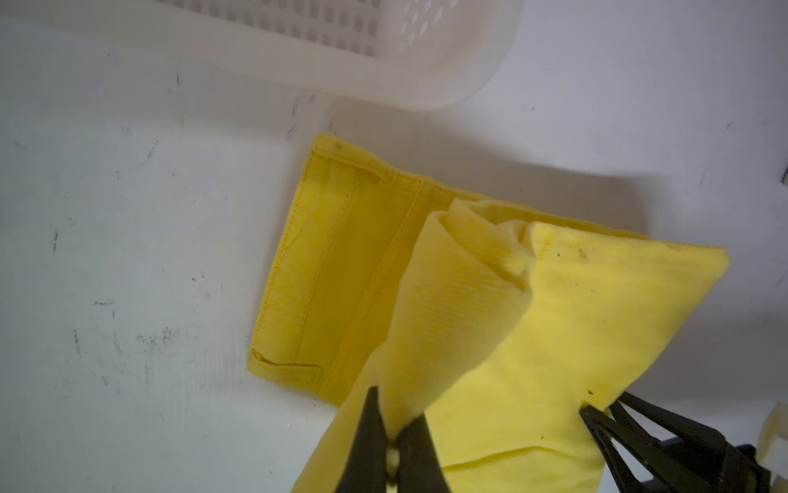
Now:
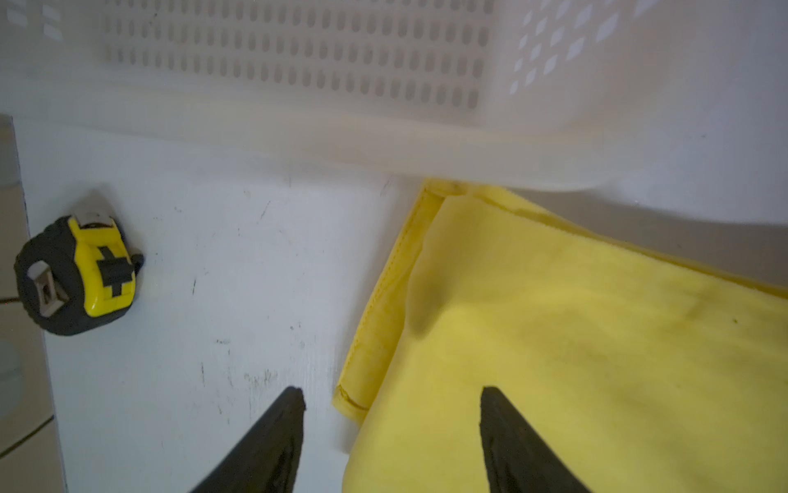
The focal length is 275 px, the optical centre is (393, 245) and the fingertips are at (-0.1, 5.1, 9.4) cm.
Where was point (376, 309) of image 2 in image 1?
[281, 268]
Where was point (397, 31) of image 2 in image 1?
out of view
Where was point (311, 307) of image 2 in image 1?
[216, 256]
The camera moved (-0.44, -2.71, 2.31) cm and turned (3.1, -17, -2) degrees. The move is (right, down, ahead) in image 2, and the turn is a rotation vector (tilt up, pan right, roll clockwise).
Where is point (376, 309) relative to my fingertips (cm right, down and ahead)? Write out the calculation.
Same point in image 1: (281, 268)
Lens distortion: small, but non-square pixels can throw off triangulation
Estimated depth ≈ 18.5 cm
Right of the camera ≈ -1.1 cm
Down from the camera ≈ 4.0 cm
Offset = (right, down, depth) - fingertips = (-1.1, 4.0, 18.5) - (-0.1, 5.1, 9.4) = (-1.0, -1.1, 9.1) cm
Between the fingers? no
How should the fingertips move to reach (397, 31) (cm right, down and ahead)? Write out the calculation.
Same point in image 1: out of view, so can't triangulate
Estimated depth ≈ 16.9 cm
Right of the camera ≈ 0.2 cm
Down from the camera ≈ -12.3 cm
Offset = (right, down, depth) - fingertips = (0.2, -12.3, 16.9) - (-0.1, 5.1, 9.4) = (0.3, -17.4, 7.5) cm
Between the fingers? no
